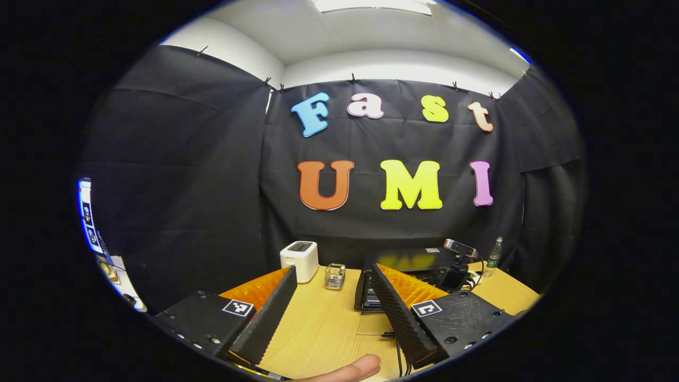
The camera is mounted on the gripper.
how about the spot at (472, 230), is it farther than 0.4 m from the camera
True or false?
True.
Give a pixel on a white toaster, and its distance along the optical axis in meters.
(299, 260), 0.574 m
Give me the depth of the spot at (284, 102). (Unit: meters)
About 1.009 m.
